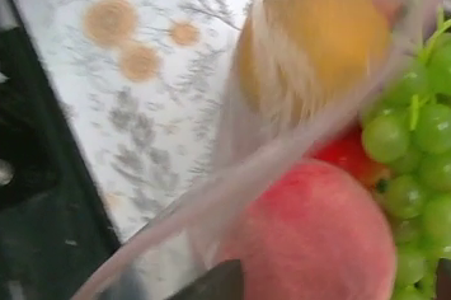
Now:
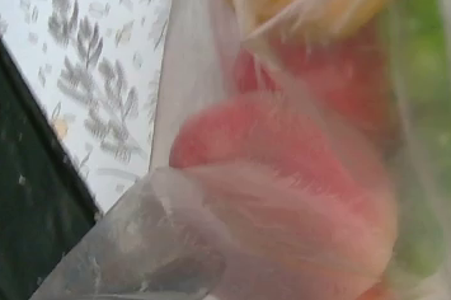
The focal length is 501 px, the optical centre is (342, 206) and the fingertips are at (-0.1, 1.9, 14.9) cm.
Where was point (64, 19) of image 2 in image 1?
[125, 113]
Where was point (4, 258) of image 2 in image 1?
out of view
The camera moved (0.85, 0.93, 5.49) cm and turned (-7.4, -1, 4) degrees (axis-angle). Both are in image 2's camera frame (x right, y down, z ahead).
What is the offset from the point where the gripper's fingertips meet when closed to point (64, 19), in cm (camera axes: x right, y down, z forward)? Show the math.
Same point in image 1: (125, 113)
Lens distortion: small
Without the rotation = (125, 113) rotated by (7.4, 1, -4) degrees = (120, 61)
Shift in x = 120 - 64 = 56 px
Pixels from centre = 120 - 342 = -222 px
Depth = (focal length * move right - pixels from centre * move ahead) / shift = (501 * 0.85 - (-222) * 5.49) / 56 = (425.85 - (-1218.78)) / 56 = 1644.63 / 56 = 29.4 cm
Right of the camera ≈ -16.5 cm
Down from the camera ≈ -11.1 cm
Offset = (right, down, depth) - fingertips = (-16.5, -11.1, 29.4) - (-0.1, 1.9, 14.9) = (-16.4, -13.0, 14.5) cm
If I closed now, would that point be between the fingertips? no
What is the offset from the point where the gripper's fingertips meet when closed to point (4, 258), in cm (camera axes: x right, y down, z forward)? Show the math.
Same point in image 1: out of view, so can't triangulate
Depth by eye ≈ 28.5 cm
Right of the camera ≈ -19.5 cm
Down from the camera ≈ 3.0 cm
Offset = (right, down, depth) - fingertips = (-19.5, 3.0, 28.5) - (-0.1, 1.9, 14.9) = (-19.4, 1.1, 13.6) cm
If I closed now, would that point be between the fingertips? no
